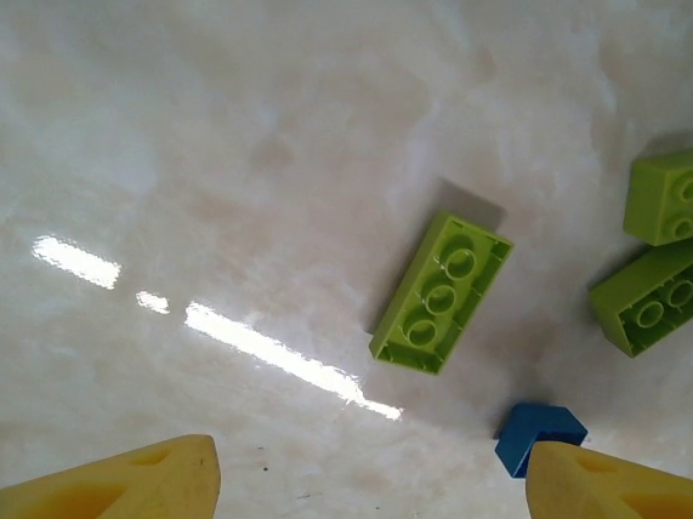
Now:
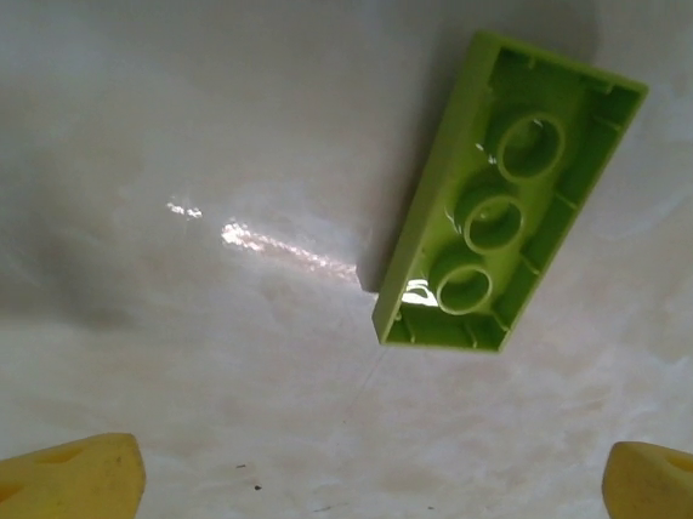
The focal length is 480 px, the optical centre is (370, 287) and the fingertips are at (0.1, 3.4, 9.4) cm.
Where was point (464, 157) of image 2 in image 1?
[429, 264]
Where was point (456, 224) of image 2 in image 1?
[421, 298]
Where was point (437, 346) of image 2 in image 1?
[404, 366]
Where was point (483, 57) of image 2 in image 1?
[442, 222]
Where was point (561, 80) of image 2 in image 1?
[477, 236]
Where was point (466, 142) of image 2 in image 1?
[431, 257]
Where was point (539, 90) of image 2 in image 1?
[466, 239]
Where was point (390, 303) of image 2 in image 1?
[382, 336]
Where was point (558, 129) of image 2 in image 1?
[474, 257]
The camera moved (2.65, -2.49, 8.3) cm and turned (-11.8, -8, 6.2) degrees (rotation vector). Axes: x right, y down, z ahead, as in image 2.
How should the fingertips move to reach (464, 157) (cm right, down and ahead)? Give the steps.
Match in image 1: (429, 264)
Lens distortion: small
Corrected for the turn = (429, 264) rotated by (11.8, 8, -6.2) degrees = (493, 150)
Disparity in x = 493 - 464 = 29 px
Pixels from centre = 493 - 370 = 123 px
Depth = (focal length * move right - pixels from centre * move ahead) / disparity = (480 * 2.65 - 123 * 8.3) / 29 = (1272 - 1020.9) / 29 = 251.1 / 29 = 8.7 cm
Right of the camera = (x - centre x) * depth / focal length = (464 - 370) * 8.7 / 480 = 1.7 cm
Down from the camera = (y - centre y) * depth / focal length = (157 - 287) * 8.7 / 480 = -2.4 cm
Offset = (right, down, depth) - fingertips = (1.7, -2.4, 8.7) - (0.1, 3.4, 9.4) = (1.6, -5.8, -0.7) cm
Would closing now pinch that exact spot? no
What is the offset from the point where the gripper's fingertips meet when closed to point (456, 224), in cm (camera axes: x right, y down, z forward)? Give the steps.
Match in image 1: (421, 298)
Lens distortion: small, but the shift is too small to rely on once the turn is undone
Estimated depth ~ 9.6 cm
Right of the camera = (x - centre x) * depth / focal length = (456 - 370) * 9.6 / 480 = 1.7 cm
Down from the camera = (y - centre y) * depth / focal length = (224 - 287) * 9.6 / 480 = -1.3 cm
Offset = (right, down, depth) - fingertips = (1.7, -1.3, 9.6) - (0.1, 3.4, 9.4) = (1.6, -4.7, 0.2) cm
Would closing now pinch that exact spot? no
